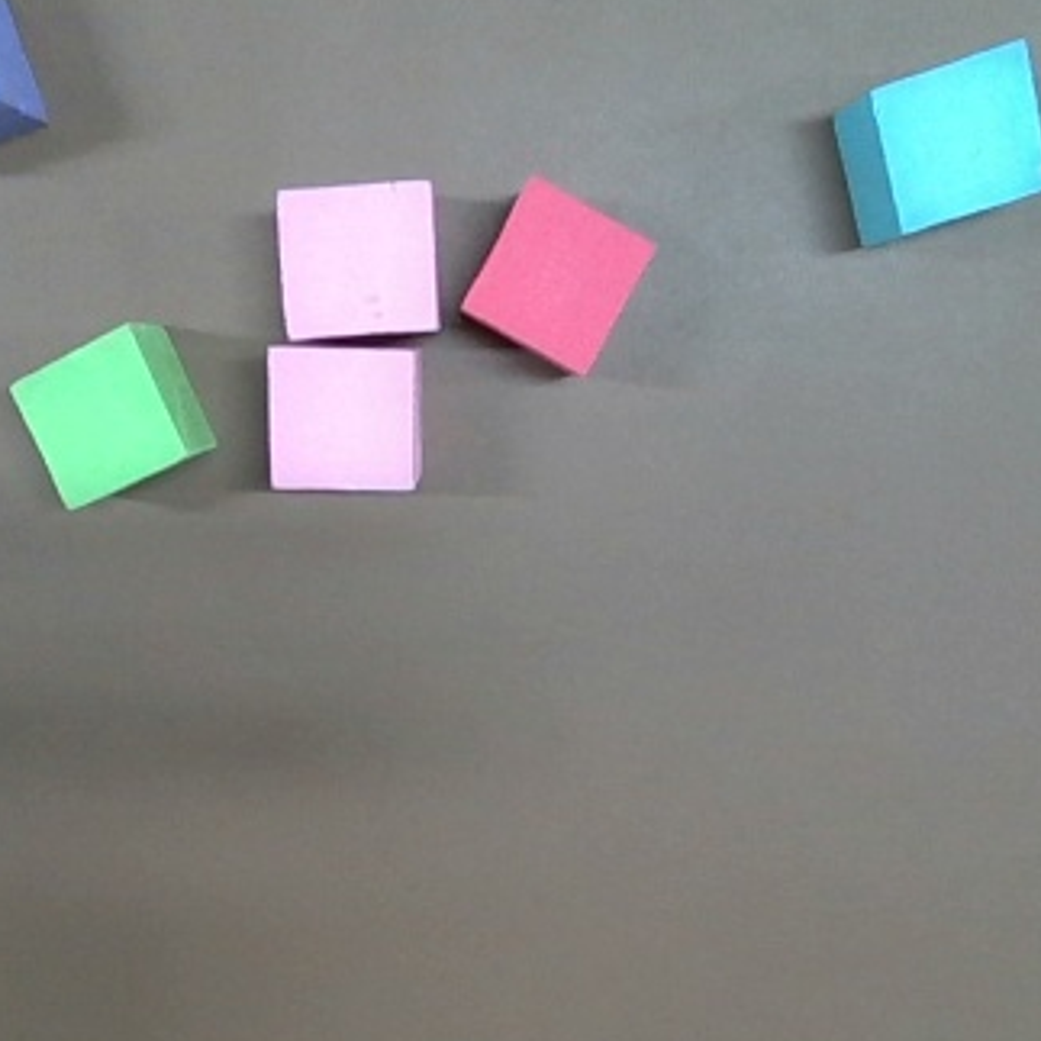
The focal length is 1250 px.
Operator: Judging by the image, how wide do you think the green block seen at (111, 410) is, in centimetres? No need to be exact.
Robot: My estimate is 7 centimetres.
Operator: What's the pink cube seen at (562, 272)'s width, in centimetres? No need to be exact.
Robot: Around 6 centimetres across.
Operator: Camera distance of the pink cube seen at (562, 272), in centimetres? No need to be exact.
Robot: That's 51 centimetres.
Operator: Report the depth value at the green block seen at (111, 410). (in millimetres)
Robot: 532 millimetres.
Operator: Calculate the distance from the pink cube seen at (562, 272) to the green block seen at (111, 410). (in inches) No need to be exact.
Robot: Roughly 8 inches in a straight line.
